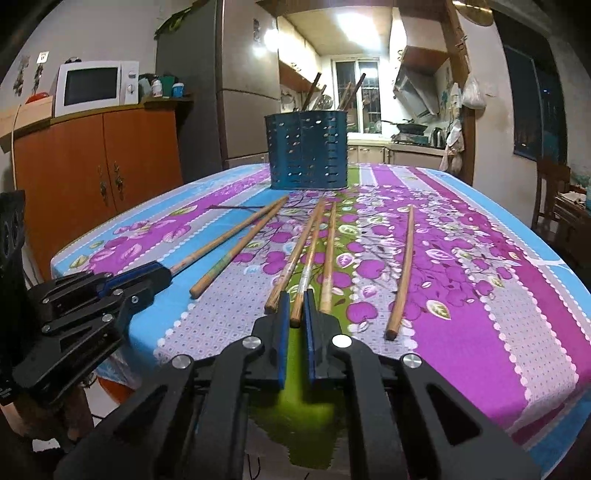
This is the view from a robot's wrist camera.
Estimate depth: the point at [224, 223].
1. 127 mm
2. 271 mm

2.

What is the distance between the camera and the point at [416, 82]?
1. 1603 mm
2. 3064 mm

1.

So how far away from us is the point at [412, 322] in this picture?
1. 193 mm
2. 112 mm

2.

